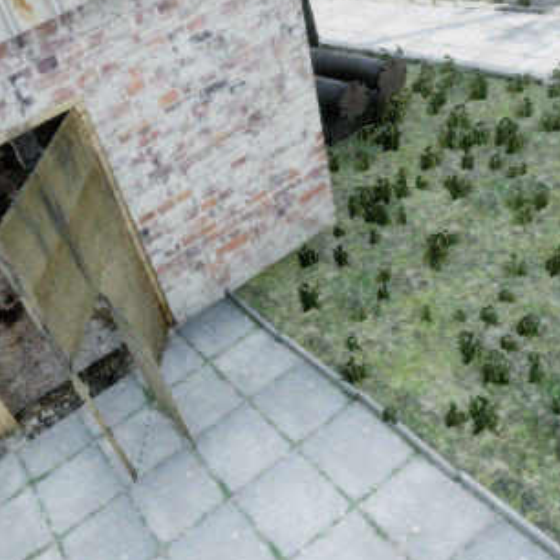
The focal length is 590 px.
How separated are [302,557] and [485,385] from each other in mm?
3026

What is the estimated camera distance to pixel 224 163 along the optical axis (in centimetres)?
858

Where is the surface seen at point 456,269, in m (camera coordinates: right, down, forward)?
(2.49, -0.15, 9.26)

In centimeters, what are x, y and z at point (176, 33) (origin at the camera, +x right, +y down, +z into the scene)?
(-133, -310, 724)

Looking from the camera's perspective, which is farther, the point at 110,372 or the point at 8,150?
the point at 8,150

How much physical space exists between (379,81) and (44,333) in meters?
8.97

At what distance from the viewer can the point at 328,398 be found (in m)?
7.86

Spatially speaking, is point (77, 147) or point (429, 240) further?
point (429, 240)

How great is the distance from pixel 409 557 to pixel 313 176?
5812mm

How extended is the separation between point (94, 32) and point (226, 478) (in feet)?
18.3

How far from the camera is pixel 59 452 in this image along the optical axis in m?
7.83

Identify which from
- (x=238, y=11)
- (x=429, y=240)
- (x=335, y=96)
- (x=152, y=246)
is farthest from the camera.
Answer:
(x=335, y=96)

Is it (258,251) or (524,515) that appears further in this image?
(258,251)

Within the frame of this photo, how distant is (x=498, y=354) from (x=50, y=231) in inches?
208

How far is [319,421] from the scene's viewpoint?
299 inches

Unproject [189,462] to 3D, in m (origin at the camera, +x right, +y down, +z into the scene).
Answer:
(-1.20, 2.34, 7.43)

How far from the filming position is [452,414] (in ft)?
24.0

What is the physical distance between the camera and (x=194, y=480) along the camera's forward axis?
7220mm

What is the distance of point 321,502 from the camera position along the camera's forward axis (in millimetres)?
6796

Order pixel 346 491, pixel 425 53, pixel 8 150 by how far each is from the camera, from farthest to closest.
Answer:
pixel 8 150, pixel 425 53, pixel 346 491

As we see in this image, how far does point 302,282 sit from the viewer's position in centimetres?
964

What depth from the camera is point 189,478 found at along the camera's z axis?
725cm

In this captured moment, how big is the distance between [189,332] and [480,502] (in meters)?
4.62
